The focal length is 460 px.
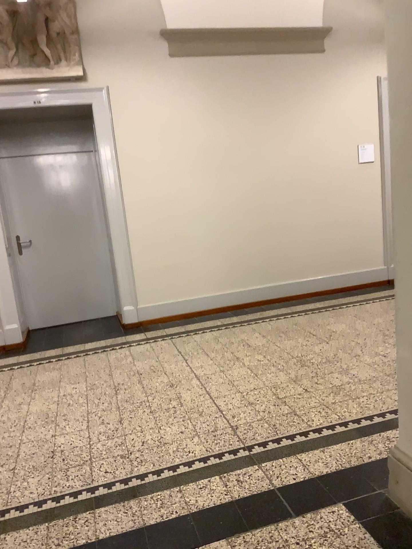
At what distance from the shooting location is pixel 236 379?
326 cm

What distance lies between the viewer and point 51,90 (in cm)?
441

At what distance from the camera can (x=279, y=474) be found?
2.15 meters

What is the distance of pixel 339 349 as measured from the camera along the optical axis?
3637mm

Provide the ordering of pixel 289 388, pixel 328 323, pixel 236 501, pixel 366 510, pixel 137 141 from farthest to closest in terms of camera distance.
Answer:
pixel 137 141
pixel 328 323
pixel 289 388
pixel 236 501
pixel 366 510

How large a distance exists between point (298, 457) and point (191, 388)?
43.0 inches

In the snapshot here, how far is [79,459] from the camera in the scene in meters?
2.46

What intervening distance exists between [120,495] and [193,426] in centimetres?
64

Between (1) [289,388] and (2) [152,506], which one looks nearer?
(2) [152,506]

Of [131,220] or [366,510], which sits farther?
[131,220]

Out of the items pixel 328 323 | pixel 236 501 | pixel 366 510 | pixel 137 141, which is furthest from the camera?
pixel 137 141

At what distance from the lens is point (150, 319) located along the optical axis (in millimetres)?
4938

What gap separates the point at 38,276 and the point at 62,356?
3.88 ft

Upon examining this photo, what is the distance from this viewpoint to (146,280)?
4.97 meters

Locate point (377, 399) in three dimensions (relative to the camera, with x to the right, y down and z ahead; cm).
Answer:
(105, 79, 278)

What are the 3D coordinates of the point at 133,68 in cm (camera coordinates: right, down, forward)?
(-73, -204, 466)

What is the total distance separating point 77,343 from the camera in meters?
4.46

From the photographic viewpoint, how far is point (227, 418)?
2.72m

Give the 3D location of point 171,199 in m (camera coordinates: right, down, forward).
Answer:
(-0.36, -0.75, 4.95)

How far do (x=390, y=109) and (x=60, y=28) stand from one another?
3841 mm

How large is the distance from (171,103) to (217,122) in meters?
0.53

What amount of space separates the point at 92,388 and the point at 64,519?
1389 millimetres

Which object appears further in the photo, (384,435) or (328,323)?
(328,323)
